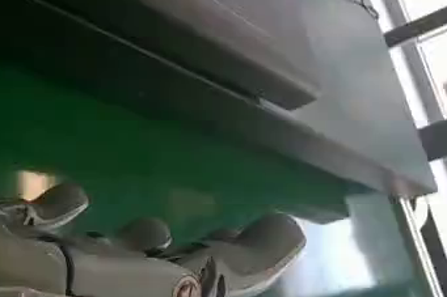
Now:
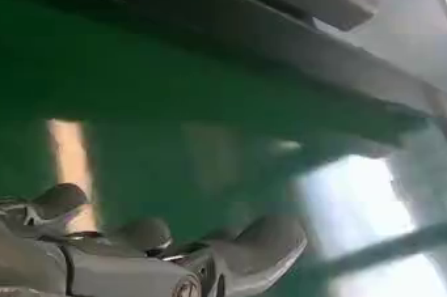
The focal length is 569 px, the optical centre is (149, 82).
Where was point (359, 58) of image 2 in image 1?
[305, 134]
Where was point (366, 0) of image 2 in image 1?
[309, 83]
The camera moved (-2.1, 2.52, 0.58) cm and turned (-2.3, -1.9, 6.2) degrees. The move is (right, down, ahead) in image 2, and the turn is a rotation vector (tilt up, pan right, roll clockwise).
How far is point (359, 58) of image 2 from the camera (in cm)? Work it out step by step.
Match in image 1: (305, 134)
Lens distortion: small
Without the rotation = (305, 134) rotated by (2.3, 1.9, -6.2) degrees = (329, 93)
Shift in y = 93 − 58 = 35 px
Pixels from centre = 93 − 82 = 11 px
Depth = (focal length × move down − pixels from centre × move ahead) / shift = (569 × 2.52 − 11 × 0.58) / 35 = (1433.88 − 6.38) / 35 = 1427.5 / 35 = 40.8 cm
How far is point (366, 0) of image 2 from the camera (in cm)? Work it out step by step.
Match in image 1: (309, 83)
Lens distortion: small
Without the rotation = (309, 83) rotated by (2.3, 1.9, -6.2) degrees = (328, 42)
Shift in y = 42 − 0 = 42 px
Pixels from centre = 42 − 82 = -40 px
Depth = (focal length × move down − pixels from centre × move ahead) / shift = (569 × 2.52 − (-40) × 0.58) / 42 = (1433.88 − (-23.2)) / 42 = 1457.08 / 42 = 34.7 cm
